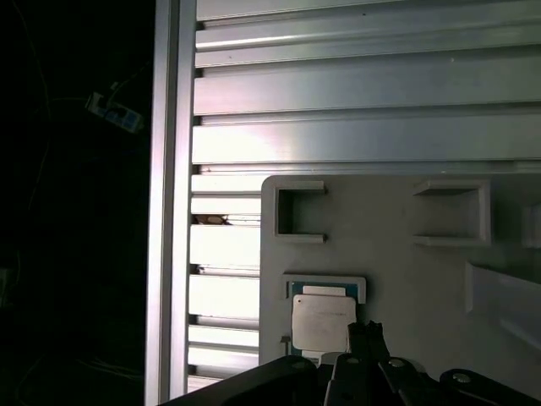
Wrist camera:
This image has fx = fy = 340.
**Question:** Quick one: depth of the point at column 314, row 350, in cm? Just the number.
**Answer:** 21.5

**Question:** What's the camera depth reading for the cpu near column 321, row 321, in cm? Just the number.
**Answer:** 22.0

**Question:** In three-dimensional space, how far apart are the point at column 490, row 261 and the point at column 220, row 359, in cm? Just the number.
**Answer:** 19.6

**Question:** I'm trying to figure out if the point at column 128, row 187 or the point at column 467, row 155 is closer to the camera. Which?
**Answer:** point at column 467, row 155

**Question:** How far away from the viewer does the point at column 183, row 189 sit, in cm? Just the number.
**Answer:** 26.1

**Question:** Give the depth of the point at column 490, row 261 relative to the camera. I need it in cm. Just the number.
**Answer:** 20.6

